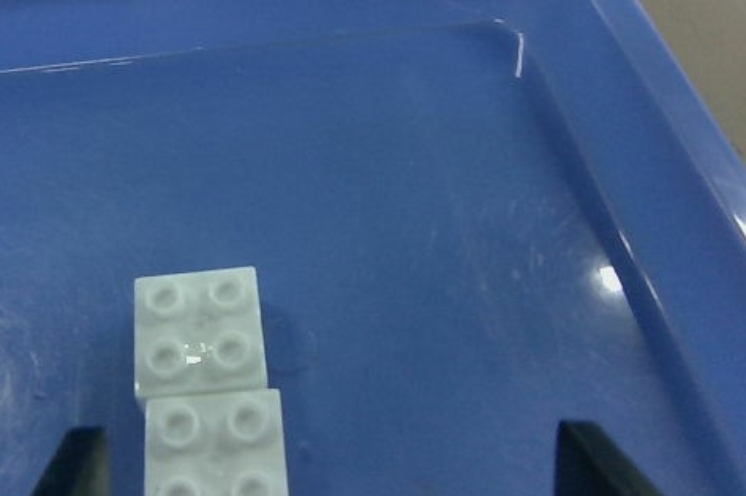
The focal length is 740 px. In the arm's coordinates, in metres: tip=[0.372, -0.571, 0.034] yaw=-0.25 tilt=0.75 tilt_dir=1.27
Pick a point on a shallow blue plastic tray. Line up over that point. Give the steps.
Shallow blue plastic tray: pixel (497, 217)
Where the gripper would land: (316, 478)
Gap right in the picture: about 0.060 m
Gap up in the picture: about 0.075 m
Picture right, in the arm's axes = (cos(yaw), sin(yaw)) = (cos(-0.25), sin(-0.25)) = (0.969, -0.247)
Picture up, in the arm's axes = (-sin(yaw), cos(yaw)) = (0.247, 0.969)
Move = gap right * picture right + gap up * picture up = 0.060 * (0.969, -0.247) + 0.075 * (0.247, 0.969) = (0.077, 0.058) m
Target = tip + move = (0.372, -0.571) + (0.077, 0.058) = (0.449, -0.513) m
Length of the move = sqrt(0.077^2 + 0.058^2) = 0.096 m
Lined up already (within 0.02 m)? 0.096 >= 0.02, so no
